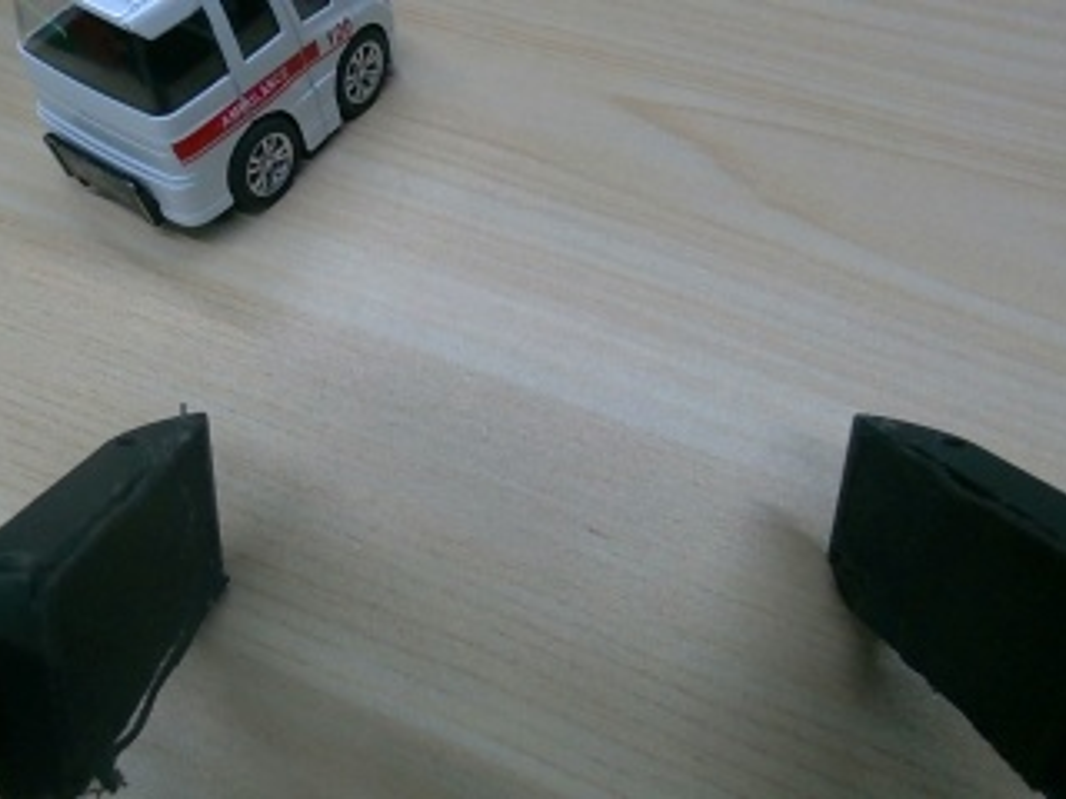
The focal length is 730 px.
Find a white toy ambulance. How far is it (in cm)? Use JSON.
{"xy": [198, 91], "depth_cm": 11.0}
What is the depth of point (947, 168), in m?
0.135
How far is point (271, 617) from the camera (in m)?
0.097
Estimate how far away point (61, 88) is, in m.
0.114
